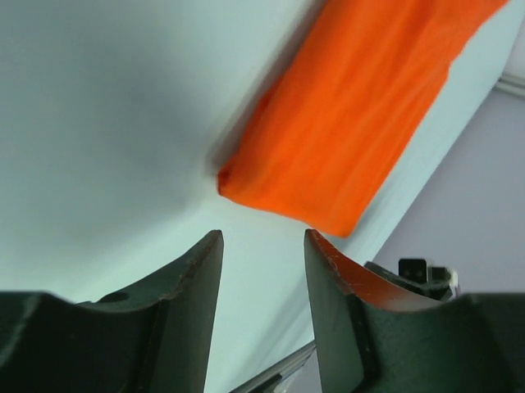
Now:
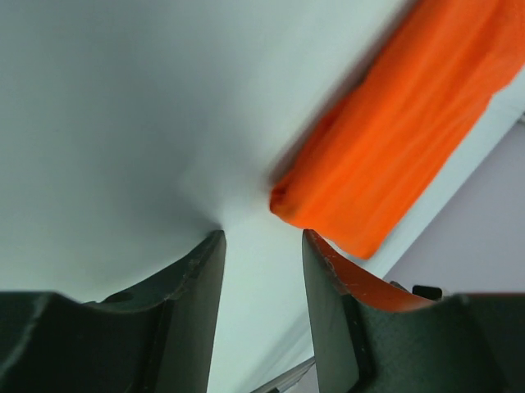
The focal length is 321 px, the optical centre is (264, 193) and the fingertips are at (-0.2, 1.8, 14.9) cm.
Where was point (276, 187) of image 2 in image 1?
[221, 170]
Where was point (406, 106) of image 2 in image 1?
[347, 80]
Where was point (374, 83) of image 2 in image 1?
[305, 61]
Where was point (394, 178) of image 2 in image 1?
[354, 152]
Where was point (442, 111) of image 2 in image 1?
[392, 83]
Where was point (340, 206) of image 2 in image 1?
[295, 184]
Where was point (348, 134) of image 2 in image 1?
[285, 112]
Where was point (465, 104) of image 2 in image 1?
[419, 73]
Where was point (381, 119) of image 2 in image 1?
[319, 95]
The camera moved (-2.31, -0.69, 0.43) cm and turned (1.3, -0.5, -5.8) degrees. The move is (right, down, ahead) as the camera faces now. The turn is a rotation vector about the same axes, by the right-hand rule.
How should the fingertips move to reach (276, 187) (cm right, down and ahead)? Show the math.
Same point in image 1: (221, 170)
Lens distortion: small
Corrected for the turn = (221, 170) rotated by (-1.3, 0.5, 5.8) degrees = (226, 173)
Parallax in x = 226 - 276 = -50 px
Pixels from centre = 226 - 264 = -38 px
Depth = (focal length * move right - pixels from centre * move ahead) / parallax = (321 * (-2.31) - (-38) * 0.43) / (-50) = (-741.51 - (-16.34)) / (-50) = -725.17 / (-50) = 14.5 cm
Right of the camera = (x - centre x) * depth / focal length = (276 - 264) * 14.5 / 321 = 0.5 cm
Down from the camera = (y - centre y) * depth / focal length = (187 - 193) * 14.5 / 321 = -0.3 cm
Offset = (right, down, depth) - fingertips = (0.5, -0.3, 14.5) - (-0.2, 1.8, 14.9) = (0.7, -2.1, -0.4) cm
Would the fingertips close on that exact spot? maybe
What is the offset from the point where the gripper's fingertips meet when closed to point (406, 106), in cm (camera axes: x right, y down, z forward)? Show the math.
Same point in image 1: (347, 80)
Lens distortion: small
Corrected for the turn = (347, 80) rotated by (-1.3, 0.5, 5.8) degrees = (360, 97)
Parallax in x = 360 - 406 = -46 px
Pixels from centre = 360 - 264 = 96 px
Depth = (focal length * move right - pixels from centre * move ahead) / parallax = (321 * (-2.31) - 96 * 0.43) / (-46) = (-741.51 - 41.28) / (-46) = -782.79 / (-46) = 17.0 cm
Right of the camera = (x - centre x) * depth / focal length = (406 - 264) * 17.0 / 321 = 7.5 cm
Down from the camera = (y - centre y) * depth / focal length = (106 - 193) * 17.0 / 321 = -4.6 cm
Offset = (right, down, depth) - fingertips = (7.5, -4.6, 17.0) - (-0.2, 1.8, 14.9) = (7.7, -6.4, 2.1) cm
Would the fingertips close on that exact spot? no
